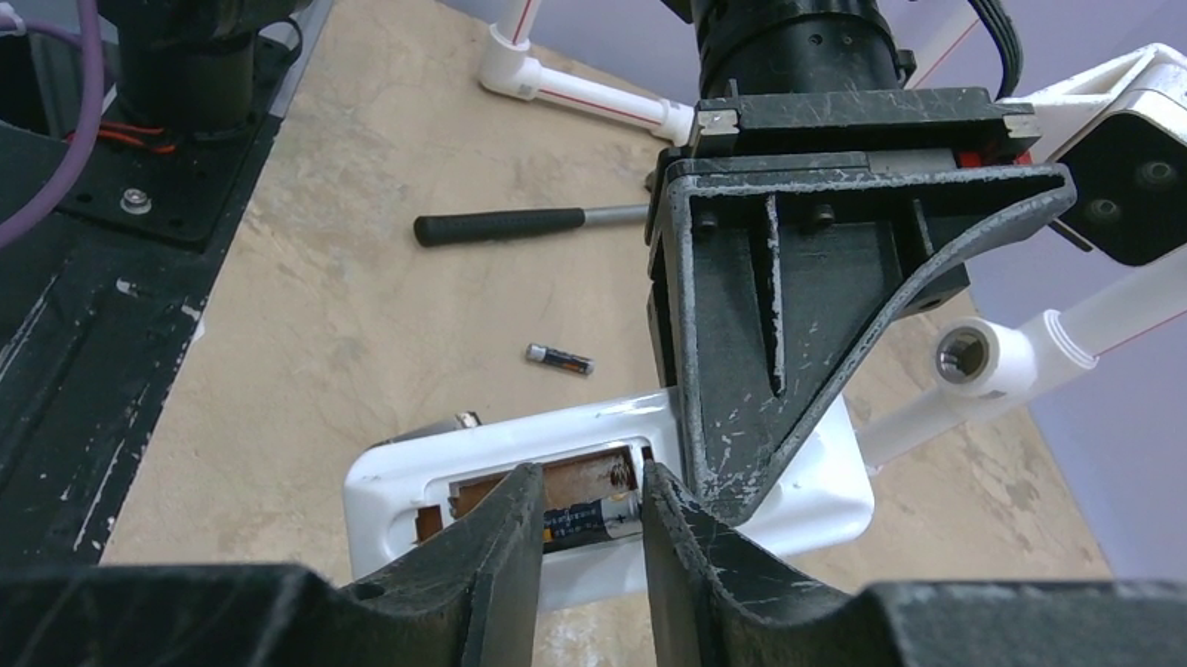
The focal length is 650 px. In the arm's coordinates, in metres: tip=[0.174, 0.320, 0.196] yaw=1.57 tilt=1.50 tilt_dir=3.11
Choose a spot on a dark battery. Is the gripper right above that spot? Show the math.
Dark battery: at (540, 354)
Spot straight below the gripper: (576, 496)
Offset right in the picture ~ 0.039 m (as if seen from straight overhead; perspective puts the point's pixel left of the landing spot)
Offset up in the picture ~ 0.177 m
Picture right, in the arm's axes = (cos(yaw), sin(yaw)) = (cos(1.57), sin(1.57)) = (0.001, 1.000)
Picture up, in the arm's axes = (-sin(yaw), cos(yaw)) = (-1.000, 0.001)
Move = offset right * picture right + offset up * picture up = 0.039 * (0.001, 1.000) + 0.177 * (-1.000, 0.001) = (-0.177, 0.039) m
Goal = tip + move = (0.174, 0.320) + (-0.177, 0.039) = (-0.003, 0.359) m
Distance to move = sqrt((-0.177)**2 + 0.039**2) = 0.181 m
Lined up (within 0.02 m)? 0.181 >= 0.02, so no
